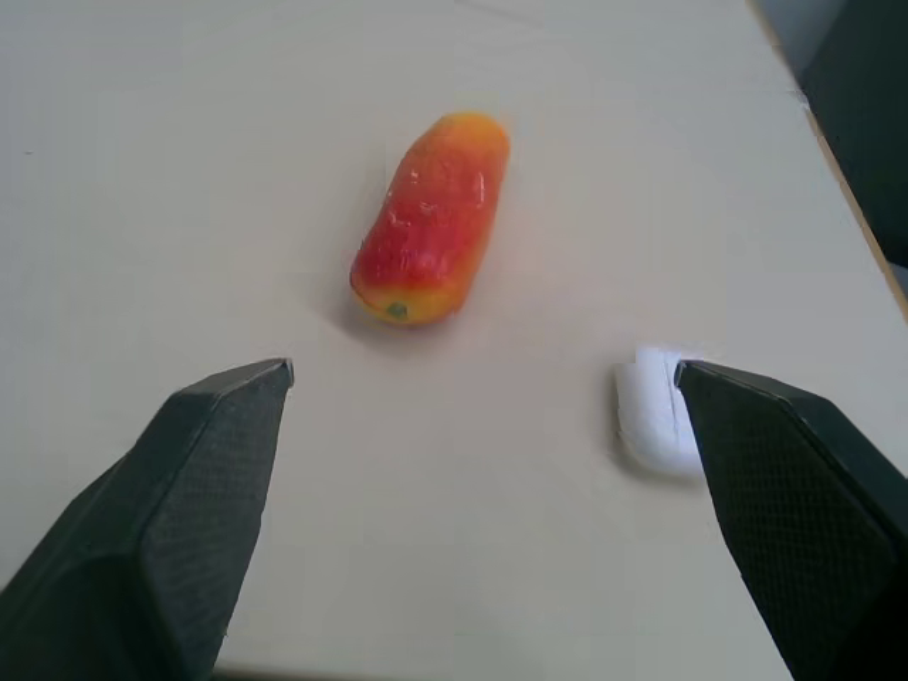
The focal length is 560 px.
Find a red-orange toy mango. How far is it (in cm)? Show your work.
Position in the image: (427, 219)
Edge pixels: (386, 195), (488, 242)
Span in pixels = √((488 - 386)² + (242 - 195)²) = 112 px
Actual span ≈ 4.8 cm
Distance = focal length · actual span / span in pixels = 560 · 4.8 / 112 = 24.0 cm
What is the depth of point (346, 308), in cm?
23.9
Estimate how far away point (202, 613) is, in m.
0.065
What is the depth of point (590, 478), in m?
0.212
